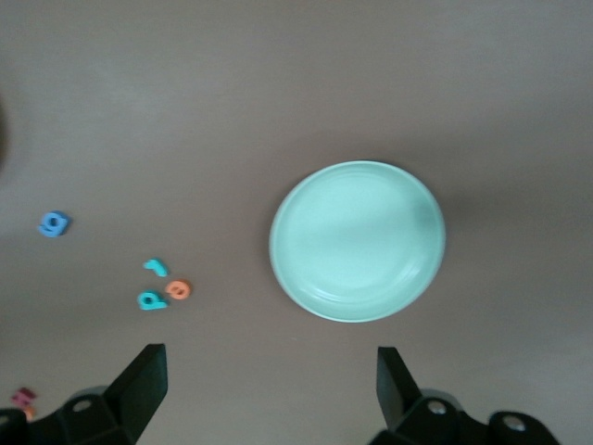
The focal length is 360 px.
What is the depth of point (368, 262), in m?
0.443
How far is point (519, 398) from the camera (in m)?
0.513
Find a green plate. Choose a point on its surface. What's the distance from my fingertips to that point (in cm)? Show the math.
Where the fingertips would meet: at (275, 354), depth ≈ 16.4 cm
Green plate: at (357, 235), depth ≈ 43.2 cm
Ahead = object depth - fingertip depth = 43.2 - 16.4 = 26.8 cm
Right of the fingertips ≈ 8.1 cm
Down from the fingertips ≈ -4.5 cm
Straight-line distance = sqrt(ahead^2 + right^2 + down^2) = sqrt(26.8^2 + 8.1^2 + (-4.5)^2) = 28.4 cm
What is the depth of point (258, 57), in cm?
37.3
